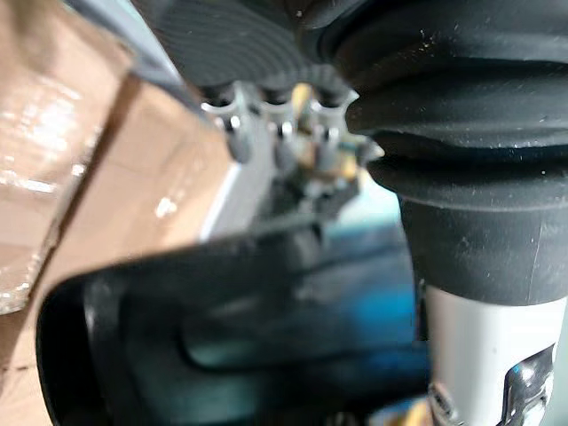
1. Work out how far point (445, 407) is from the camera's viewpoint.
About 72 mm.
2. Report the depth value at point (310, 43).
About 67 mm.
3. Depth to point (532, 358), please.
About 57 mm.
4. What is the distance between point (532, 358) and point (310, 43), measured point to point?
About 87 mm.
